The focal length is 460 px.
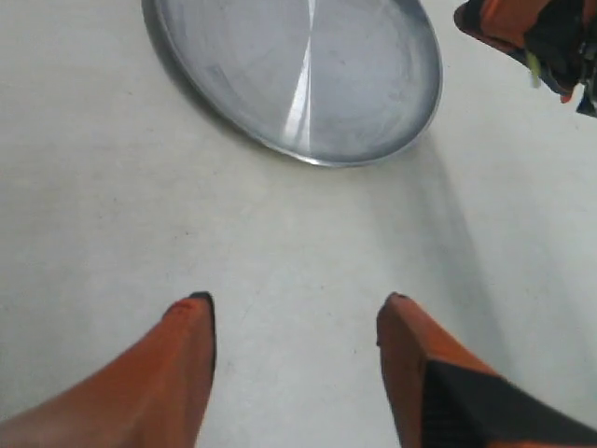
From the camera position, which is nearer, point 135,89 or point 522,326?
point 135,89

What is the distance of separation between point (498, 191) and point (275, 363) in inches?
10.43

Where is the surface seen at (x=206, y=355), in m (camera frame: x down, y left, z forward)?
(0.035, 0.021, 0.107)

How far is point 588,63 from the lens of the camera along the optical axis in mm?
256

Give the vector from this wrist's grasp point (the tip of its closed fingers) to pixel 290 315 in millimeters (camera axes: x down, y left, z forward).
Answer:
(42, 6, 186)

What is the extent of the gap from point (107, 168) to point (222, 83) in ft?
0.34

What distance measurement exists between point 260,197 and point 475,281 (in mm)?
194

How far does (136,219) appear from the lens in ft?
0.93

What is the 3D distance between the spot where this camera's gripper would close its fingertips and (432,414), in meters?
0.04

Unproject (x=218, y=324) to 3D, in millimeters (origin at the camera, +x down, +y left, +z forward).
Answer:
(75, 49, 285)

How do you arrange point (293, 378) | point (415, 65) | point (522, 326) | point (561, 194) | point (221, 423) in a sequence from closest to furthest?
point (221, 423), point (293, 378), point (522, 326), point (415, 65), point (561, 194)

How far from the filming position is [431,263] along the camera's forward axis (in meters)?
0.37

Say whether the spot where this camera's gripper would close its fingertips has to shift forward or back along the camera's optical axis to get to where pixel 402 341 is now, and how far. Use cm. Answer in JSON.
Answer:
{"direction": "back", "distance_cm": 1.9}

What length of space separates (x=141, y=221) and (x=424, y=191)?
0.23m

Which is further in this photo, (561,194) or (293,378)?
(561,194)

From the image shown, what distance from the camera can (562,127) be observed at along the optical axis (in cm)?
49.8

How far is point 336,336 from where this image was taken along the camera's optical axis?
31.4 cm

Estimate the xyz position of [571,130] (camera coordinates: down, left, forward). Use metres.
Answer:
(-0.079, -0.297, 0.502)

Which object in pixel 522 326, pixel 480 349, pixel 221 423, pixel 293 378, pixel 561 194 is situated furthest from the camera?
pixel 561 194

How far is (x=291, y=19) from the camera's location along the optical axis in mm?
387

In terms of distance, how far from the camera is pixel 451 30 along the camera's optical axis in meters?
0.47

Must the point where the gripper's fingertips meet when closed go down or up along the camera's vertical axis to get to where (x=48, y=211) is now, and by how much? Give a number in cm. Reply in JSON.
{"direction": "up", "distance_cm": 2.7}

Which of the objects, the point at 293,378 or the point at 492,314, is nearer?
the point at 293,378

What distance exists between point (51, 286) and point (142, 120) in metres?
0.12

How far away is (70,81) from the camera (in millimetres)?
294

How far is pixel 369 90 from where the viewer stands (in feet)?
1.31

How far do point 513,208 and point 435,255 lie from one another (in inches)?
4.35
